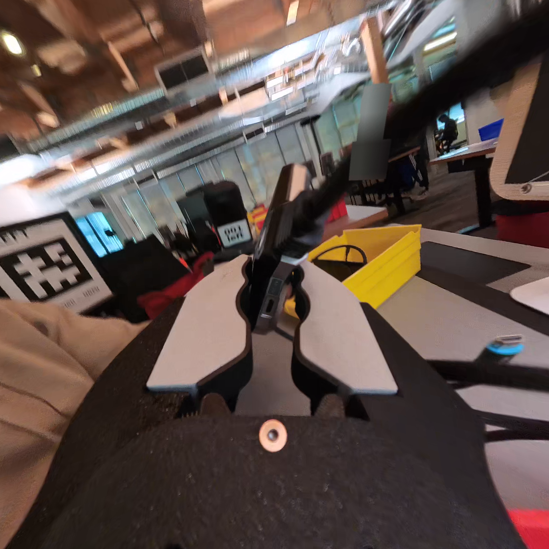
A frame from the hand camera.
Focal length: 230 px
Compute the depth of the yellow bin near (383, 261) in camera coordinates. (in inches) Digits only.
16.8
From the camera, how far is the point at (533, 344), in inches? Digits only.
10.9
Camera distance of the point at (479, 197), in inches? Digits only.
80.4
Which of these two is further from the camera: the loose blue-collared plug near (505, 346), the point at (457, 220)?
point at (457, 220)
What's the distance between the point at (1, 514) and the yellow bin near (383, 261), in inches? Digits only.
22.6
